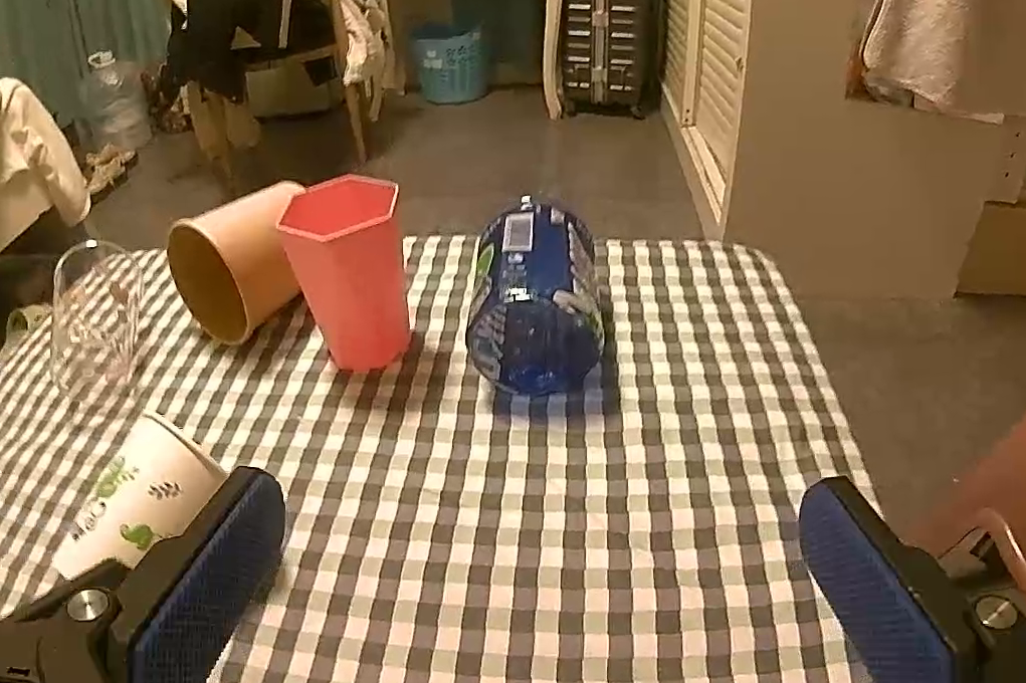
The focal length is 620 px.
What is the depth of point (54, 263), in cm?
135.0
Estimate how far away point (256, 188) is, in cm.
175.5
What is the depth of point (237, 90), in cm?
154.5
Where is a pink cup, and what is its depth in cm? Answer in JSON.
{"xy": [363, 286], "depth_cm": 30.7}
